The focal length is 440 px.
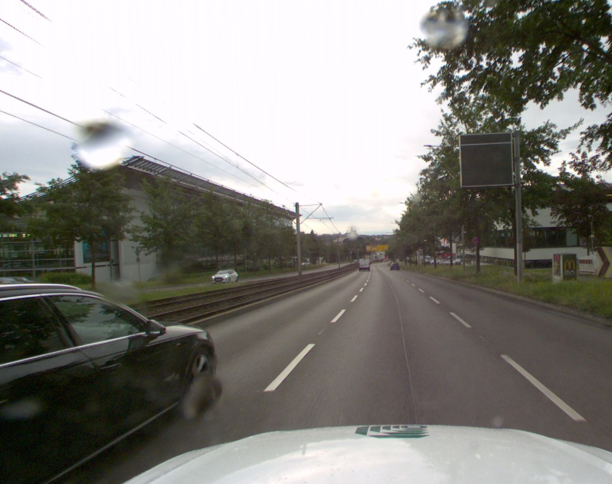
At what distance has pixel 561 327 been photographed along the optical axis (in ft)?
29.1

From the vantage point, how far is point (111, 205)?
1542 inches

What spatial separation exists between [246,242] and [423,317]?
6386 centimetres

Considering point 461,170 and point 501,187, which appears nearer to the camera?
point 461,170

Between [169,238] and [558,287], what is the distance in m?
43.5

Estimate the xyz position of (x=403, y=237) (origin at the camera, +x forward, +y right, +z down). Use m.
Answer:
(65.91, 15.27, -0.75)

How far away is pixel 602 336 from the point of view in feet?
24.9

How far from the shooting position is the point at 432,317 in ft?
37.4

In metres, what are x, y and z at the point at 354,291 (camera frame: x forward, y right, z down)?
(22.43, 2.61, 2.53)

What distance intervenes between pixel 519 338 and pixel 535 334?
1.61ft

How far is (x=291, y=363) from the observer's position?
6745mm

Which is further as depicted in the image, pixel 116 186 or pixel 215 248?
pixel 215 248

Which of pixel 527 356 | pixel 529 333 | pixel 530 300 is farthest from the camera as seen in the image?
pixel 530 300

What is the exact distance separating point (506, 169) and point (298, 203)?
85.8 feet

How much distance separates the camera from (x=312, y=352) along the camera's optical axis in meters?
7.40

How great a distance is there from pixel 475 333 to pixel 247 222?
63183 mm

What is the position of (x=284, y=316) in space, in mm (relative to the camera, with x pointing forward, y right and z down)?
(12562, -512, 2074)

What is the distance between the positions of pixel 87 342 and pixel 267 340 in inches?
221

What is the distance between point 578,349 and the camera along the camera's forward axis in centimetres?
657

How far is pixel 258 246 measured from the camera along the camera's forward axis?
8110cm

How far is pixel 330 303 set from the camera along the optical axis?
16.0 metres

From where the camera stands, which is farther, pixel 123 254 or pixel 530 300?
pixel 123 254

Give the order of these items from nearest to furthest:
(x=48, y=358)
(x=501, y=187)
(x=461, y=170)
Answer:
(x=48, y=358), (x=461, y=170), (x=501, y=187)
